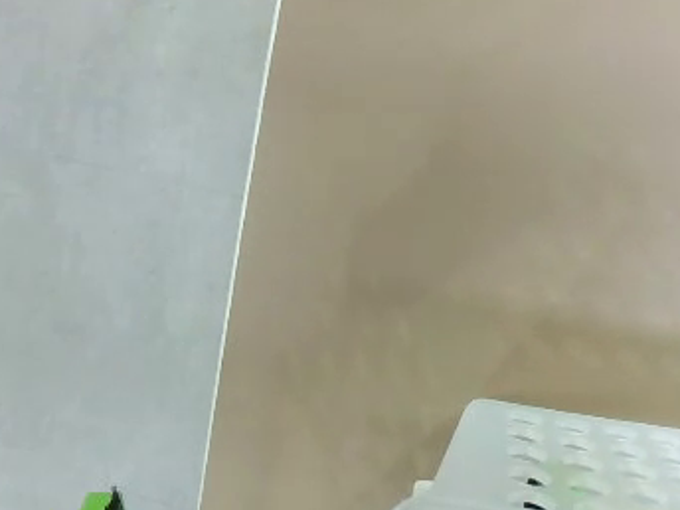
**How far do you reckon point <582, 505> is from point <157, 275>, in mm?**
Around 1128 mm, point to point.

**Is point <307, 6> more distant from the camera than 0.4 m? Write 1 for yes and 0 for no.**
0

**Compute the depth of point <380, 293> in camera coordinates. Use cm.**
Close to 18.0 cm.

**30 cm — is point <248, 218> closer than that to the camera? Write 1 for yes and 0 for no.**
1

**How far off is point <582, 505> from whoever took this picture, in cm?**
It's roughly 11.4 cm from the lens.

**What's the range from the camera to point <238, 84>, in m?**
Its depth is about 1.092 m.

